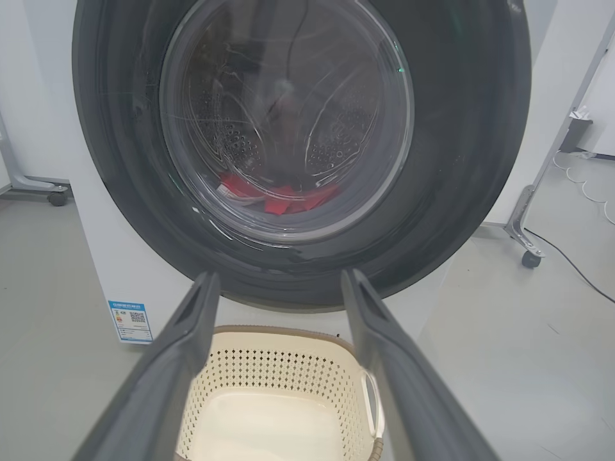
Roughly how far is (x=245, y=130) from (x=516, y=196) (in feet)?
3.278

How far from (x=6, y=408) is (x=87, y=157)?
16.50 inches

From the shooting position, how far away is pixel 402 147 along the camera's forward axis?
0.376 m

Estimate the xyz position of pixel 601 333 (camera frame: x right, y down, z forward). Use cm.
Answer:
(70.6, 24.7, 79.6)

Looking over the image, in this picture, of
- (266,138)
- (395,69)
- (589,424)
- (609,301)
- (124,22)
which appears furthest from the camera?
(609,301)

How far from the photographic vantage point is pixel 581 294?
927 mm

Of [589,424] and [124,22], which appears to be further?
[589,424]

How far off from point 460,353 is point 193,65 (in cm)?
71.0

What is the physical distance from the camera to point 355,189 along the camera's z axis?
16.54 inches

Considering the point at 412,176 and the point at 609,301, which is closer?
the point at 412,176

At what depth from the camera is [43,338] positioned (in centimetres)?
53.7

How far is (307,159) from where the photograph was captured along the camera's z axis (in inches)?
17.01

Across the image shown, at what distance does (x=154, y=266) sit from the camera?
451mm

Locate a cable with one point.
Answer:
[601,204]

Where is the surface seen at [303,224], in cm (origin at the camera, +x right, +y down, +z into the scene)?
(-0.5, -0.8, 42.5)

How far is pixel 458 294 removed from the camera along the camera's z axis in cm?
85.0

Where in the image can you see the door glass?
[281,198]

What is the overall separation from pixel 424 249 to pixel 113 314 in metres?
0.491

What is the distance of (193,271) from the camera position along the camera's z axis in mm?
387
